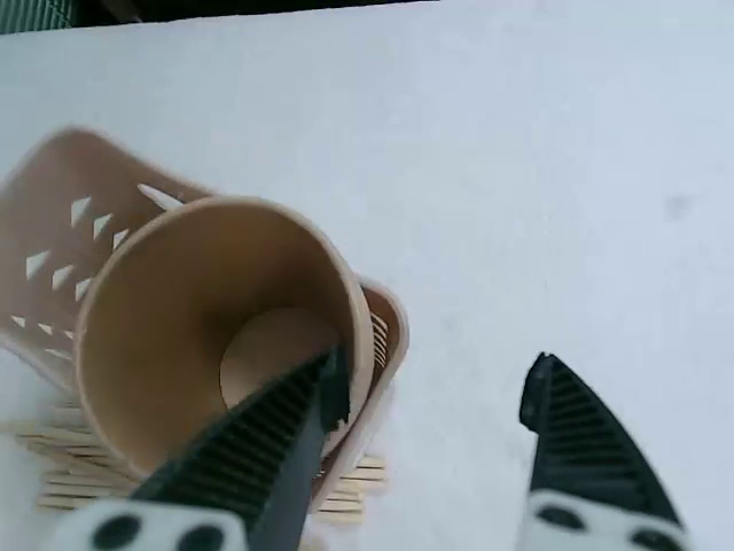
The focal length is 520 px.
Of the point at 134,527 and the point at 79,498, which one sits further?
the point at 79,498

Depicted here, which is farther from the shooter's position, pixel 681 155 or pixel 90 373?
pixel 681 155

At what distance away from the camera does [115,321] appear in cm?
15.9

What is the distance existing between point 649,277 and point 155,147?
0.331 metres

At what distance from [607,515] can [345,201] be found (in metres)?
0.280

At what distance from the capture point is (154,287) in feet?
0.565

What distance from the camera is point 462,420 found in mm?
300

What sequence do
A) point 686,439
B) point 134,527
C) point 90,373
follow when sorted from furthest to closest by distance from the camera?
point 686,439 > point 90,373 > point 134,527

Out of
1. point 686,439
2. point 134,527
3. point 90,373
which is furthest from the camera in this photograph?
point 686,439

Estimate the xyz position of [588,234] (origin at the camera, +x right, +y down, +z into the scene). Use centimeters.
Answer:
(12.9, -2.5, 31.9)

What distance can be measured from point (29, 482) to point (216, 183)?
21.8 centimetres

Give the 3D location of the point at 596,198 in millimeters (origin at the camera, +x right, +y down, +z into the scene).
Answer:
(136, -49, 324)

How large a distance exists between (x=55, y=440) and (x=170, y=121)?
220 mm

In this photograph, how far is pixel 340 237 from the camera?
33.3cm

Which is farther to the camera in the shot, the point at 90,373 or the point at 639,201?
the point at 639,201

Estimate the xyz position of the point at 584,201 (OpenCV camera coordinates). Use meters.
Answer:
(0.128, -0.046, 0.324)

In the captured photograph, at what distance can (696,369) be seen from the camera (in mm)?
295

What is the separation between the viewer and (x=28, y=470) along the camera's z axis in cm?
31.8

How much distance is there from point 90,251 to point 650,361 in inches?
11.66

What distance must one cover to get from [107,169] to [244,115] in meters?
0.166

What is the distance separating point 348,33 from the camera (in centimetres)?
36.5

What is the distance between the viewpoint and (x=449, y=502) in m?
0.291

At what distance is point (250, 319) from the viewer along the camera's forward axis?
0.235m
